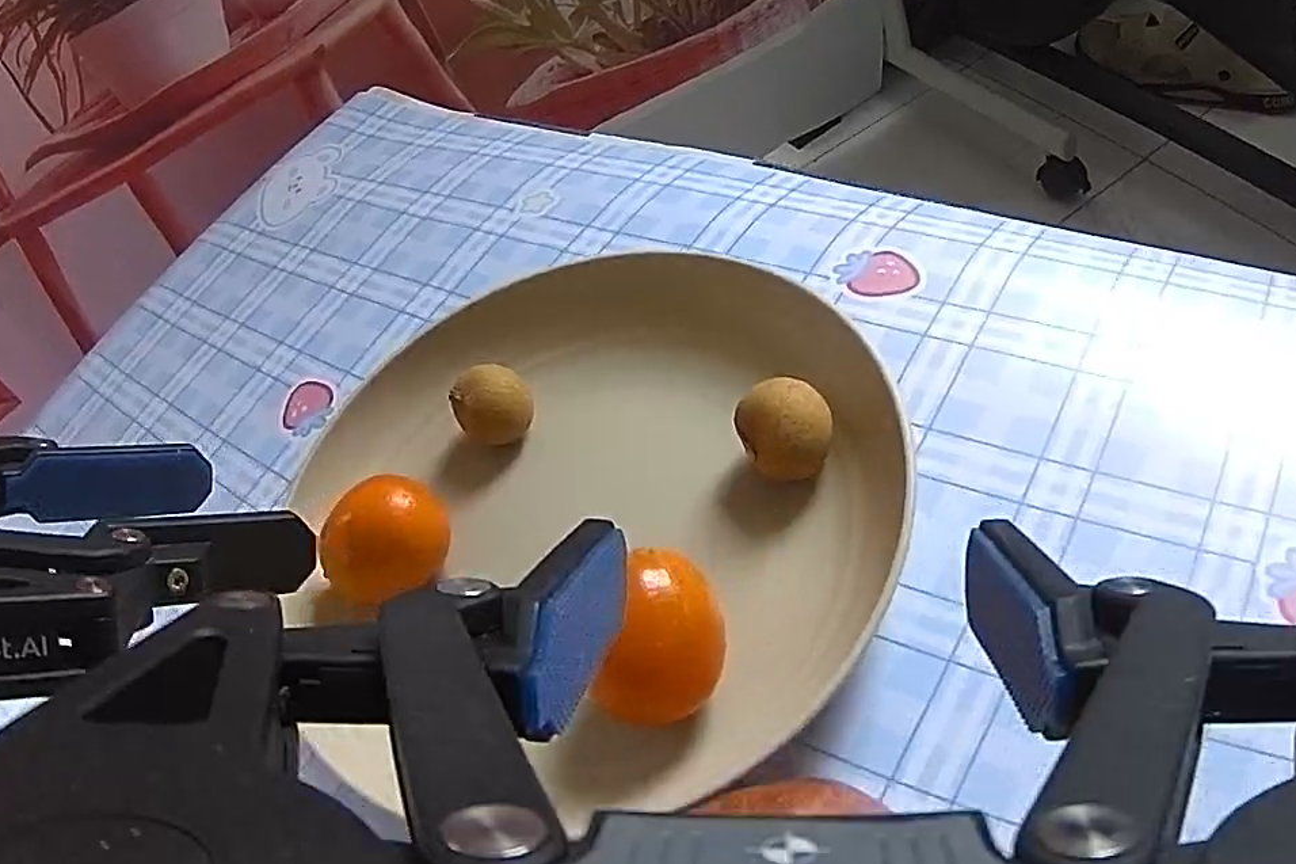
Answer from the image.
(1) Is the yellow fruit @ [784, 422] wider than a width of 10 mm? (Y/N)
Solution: Y
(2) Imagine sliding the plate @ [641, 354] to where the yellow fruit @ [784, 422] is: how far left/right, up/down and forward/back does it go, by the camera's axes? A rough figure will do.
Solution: 47 mm right, then 14 mm down, then 55 mm back
